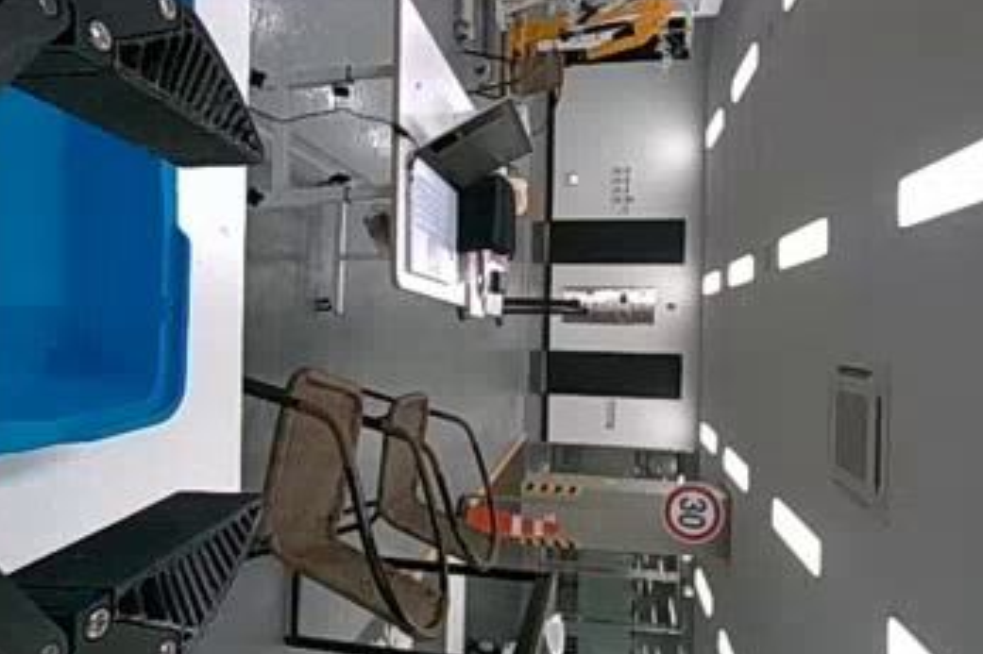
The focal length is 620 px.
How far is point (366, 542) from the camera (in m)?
1.167
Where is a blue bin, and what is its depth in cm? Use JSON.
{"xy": [80, 242], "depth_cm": 39.2}
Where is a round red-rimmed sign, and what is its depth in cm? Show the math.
Pixel: (695, 505)
Endpoints: (664, 513), (723, 513)
Size in the image = 723 - 664 = 59 px
Real size ~ 44.7 cm
Distance = focal length * real size / size in the image = 620 * 44.7 / 59 = 469.7 cm
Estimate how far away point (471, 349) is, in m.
5.311
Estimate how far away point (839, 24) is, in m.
4.432
